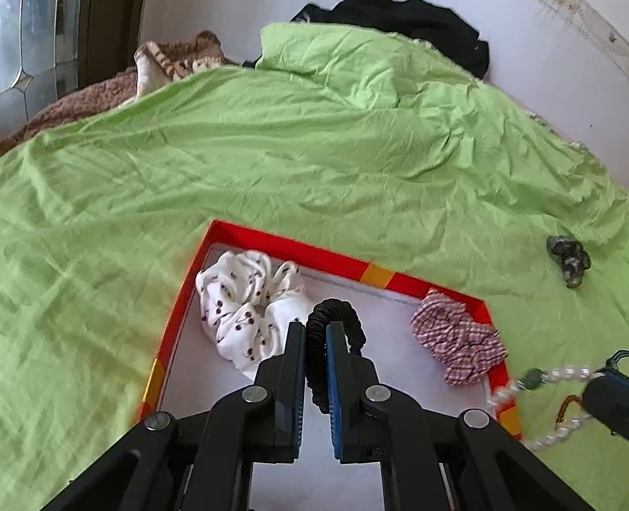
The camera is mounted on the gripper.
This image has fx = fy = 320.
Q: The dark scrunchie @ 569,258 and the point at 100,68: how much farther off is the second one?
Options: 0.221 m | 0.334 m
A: 0.221 m
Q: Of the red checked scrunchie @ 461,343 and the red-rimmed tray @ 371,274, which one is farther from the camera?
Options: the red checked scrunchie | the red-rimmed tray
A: the red-rimmed tray
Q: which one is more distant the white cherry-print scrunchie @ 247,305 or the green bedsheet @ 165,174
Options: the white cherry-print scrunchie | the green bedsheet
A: the green bedsheet
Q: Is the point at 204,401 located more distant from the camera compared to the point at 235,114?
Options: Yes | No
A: No
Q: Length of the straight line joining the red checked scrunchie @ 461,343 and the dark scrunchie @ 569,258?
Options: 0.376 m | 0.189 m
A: 0.376 m
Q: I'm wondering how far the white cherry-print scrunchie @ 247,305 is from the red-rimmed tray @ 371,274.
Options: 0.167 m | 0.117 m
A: 0.117 m
